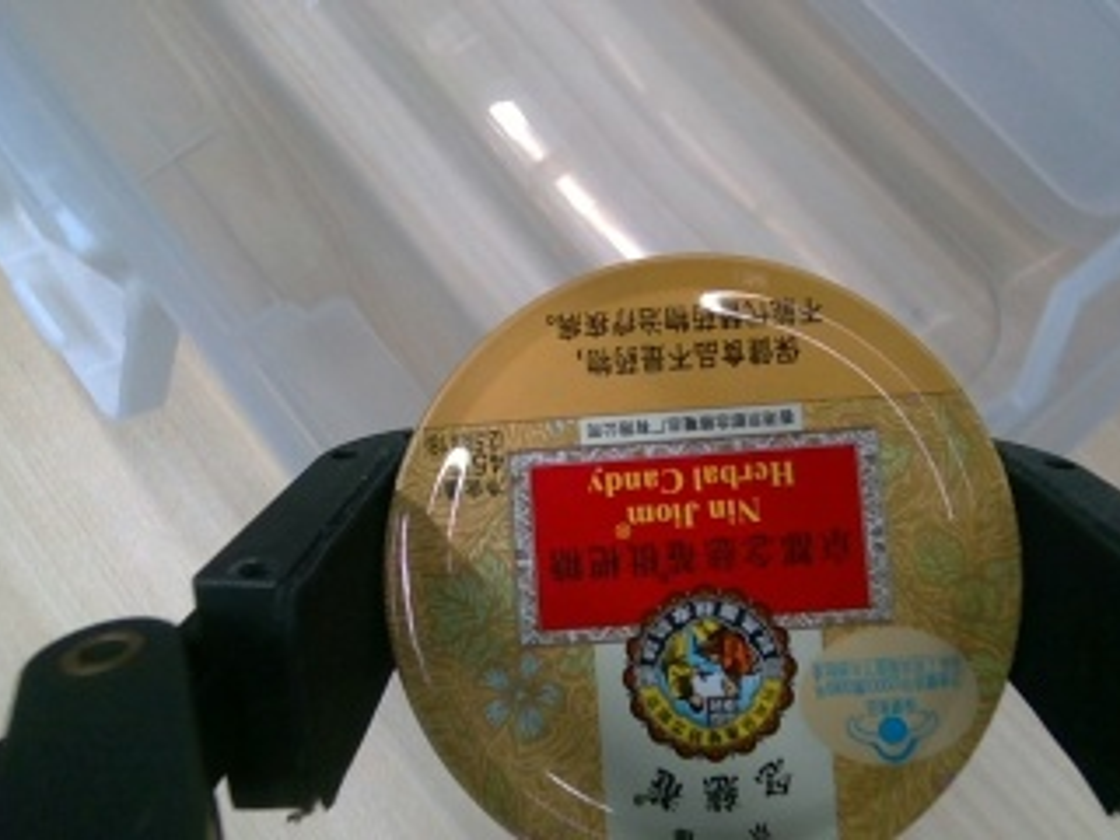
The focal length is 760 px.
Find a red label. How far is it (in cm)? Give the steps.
Location: (729, 519)
Edge pixels: (532, 548), (861, 527)
Size in the image = sqrt((861 - 532)^2 + (548 - 527)^2) = 330 px
True size ≈ 3.3 cm
Depth = focal length * true size / size in the image = 760 * 3.3 / 330 = 7.6 cm
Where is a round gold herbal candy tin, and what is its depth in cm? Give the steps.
Location: (701, 586)
Edge pixels: (393, 545), (1016, 545)
Size in the image = 1016 - 393 = 623 px
True size ≈ 6.3 cm
Depth = focal length * true size / size in the image = 760 * 6.3 / 623 = 7.7 cm
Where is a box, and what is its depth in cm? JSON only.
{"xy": [288, 183], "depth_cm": 23.8}
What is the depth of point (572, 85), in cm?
24.7
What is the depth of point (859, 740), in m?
0.073
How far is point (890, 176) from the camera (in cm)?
24.4
